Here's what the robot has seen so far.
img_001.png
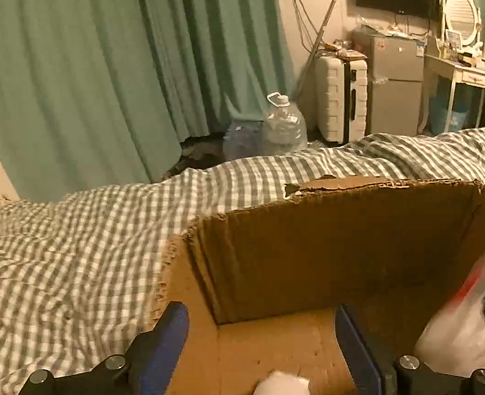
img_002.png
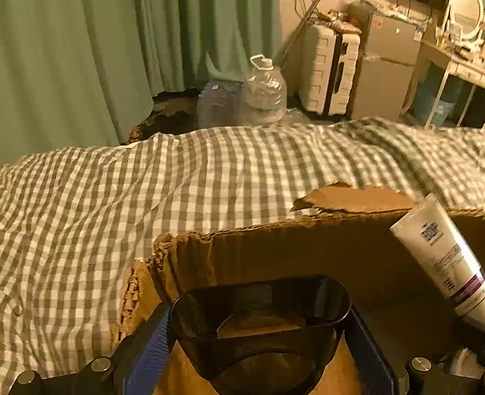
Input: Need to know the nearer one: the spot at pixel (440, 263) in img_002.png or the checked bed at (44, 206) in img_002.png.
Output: The spot at pixel (440, 263) in img_002.png.
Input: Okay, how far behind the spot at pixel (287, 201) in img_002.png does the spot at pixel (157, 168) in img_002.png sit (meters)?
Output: 0.05m.
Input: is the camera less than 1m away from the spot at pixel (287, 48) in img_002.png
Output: No.
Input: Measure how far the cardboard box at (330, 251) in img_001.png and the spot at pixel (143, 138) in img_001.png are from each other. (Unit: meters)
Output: 1.51m.
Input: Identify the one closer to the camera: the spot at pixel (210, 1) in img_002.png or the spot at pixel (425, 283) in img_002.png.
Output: The spot at pixel (425, 283) in img_002.png.
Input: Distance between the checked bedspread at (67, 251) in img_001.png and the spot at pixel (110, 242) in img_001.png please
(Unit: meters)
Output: 0.08m.
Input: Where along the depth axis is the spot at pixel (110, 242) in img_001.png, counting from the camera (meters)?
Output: 0.40m.
